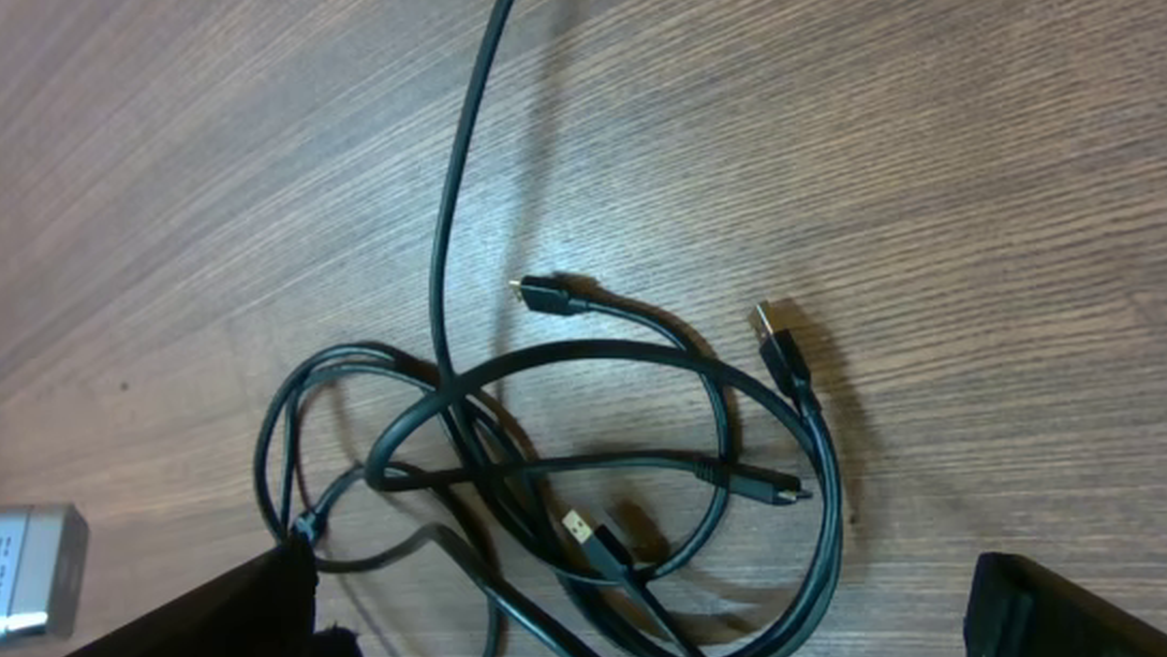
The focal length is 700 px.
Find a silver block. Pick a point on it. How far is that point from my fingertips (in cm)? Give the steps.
Where the fingertips would meet: pixel (650, 586), depth ≈ 9.5 cm
Silver block: pixel (16, 570), depth ≈ 21.5 cm
Forward = object depth - fingertip depth = 21.5 - 9.5 = 12.0 cm
Right of the fingertips ≈ -19.8 cm
Down from the fingertips ≈ 4.0 cm
Straight-line distance = sqrt(forward^2 + right^2 + down^2) = sqrt(12.0^2 + (-19.8)^2 + 4.0^2) = 23.5 cm
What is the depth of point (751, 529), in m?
0.253
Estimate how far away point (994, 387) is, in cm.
20.9
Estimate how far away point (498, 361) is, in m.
0.285
